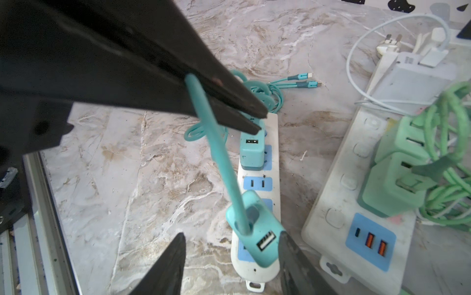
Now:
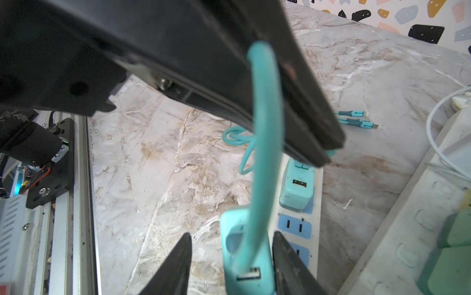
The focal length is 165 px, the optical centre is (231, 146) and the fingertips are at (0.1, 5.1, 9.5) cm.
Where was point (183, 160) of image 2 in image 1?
[148, 153]
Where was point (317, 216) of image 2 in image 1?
[276, 170]
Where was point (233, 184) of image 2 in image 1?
[201, 164]
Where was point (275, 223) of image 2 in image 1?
[241, 185]
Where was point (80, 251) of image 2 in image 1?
[53, 268]
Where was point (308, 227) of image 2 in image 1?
[270, 181]
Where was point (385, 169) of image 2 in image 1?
[331, 119]
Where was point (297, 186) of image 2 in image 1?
[250, 144]
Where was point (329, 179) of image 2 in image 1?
[286, 138]
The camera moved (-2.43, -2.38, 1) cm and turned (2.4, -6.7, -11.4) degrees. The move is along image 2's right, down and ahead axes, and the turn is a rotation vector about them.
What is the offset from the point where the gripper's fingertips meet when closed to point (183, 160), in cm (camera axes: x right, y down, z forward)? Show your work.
In image 1: (148, 153)
Lens distortion: small, but non-square pixels can throw off triangulation
Depth ≈ 28.4 cm
Right of the camera ≈ -8.4 cm
Down from the camera ≈ 2.2 cm
From the fingertips = (right, down, depth) − fingertips = (-8.4, 2.2, 28.4) − (0.1, 5.1, 9.5) = (-8.5, -2.9, 18.9) cm
Between the fingers? no
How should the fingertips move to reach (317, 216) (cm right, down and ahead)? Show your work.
In image 1: (276, 170)
Lens distortion: small, but non-square pixels can throw off triangulation
Depth ≈ 18.1 cm
Right of the camera ≈ 9.4 cm
Down from the camera ≈ 7.1 cm
From the fingertips = (right, down, depth) − fingertips = (9.4, 7.1, 18.1) − (0.1, 5.1, 9.5) = (9.3, 2.0, 8.6) cm
Between the fingers? no
